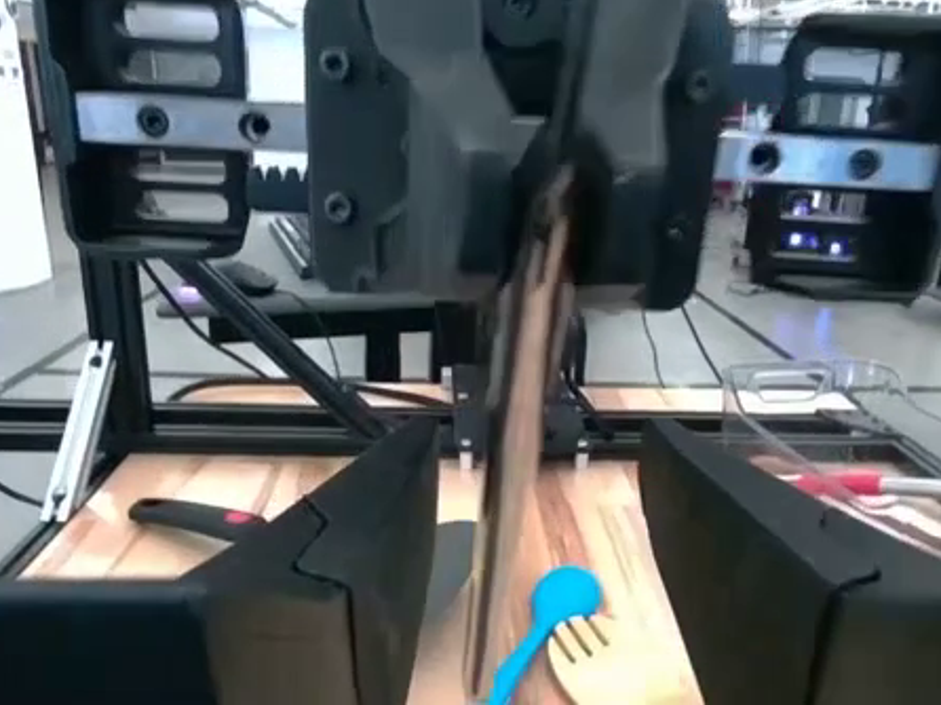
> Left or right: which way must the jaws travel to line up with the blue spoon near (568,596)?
right
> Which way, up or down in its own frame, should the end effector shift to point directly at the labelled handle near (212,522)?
down
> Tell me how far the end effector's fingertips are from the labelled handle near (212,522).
447 mm
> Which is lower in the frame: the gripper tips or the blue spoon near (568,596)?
the blue spoon near (568,596)
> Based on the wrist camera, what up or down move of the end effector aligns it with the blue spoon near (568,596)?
down 265 mm
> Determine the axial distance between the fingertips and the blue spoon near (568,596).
261 mm
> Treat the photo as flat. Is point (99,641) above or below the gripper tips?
below
